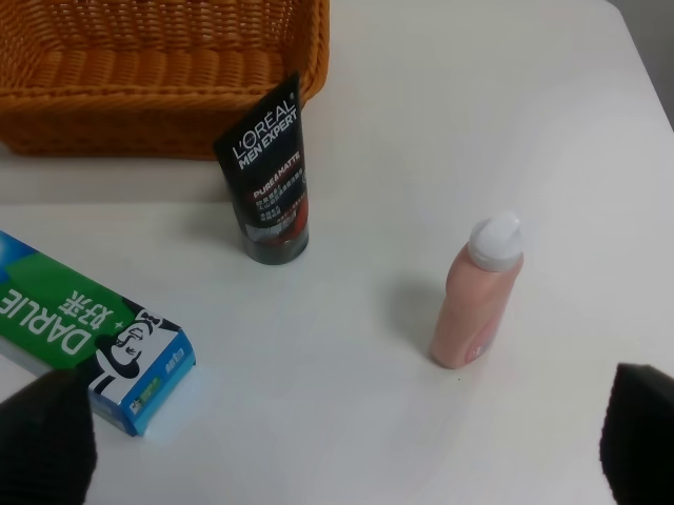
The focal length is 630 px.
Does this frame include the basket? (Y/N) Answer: Y.
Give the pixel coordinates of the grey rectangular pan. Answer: I can't answer that: there isn't a grey rectangular pan in the photo.
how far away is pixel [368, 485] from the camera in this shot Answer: 359 mm.
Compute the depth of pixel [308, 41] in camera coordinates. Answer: 477 mm.
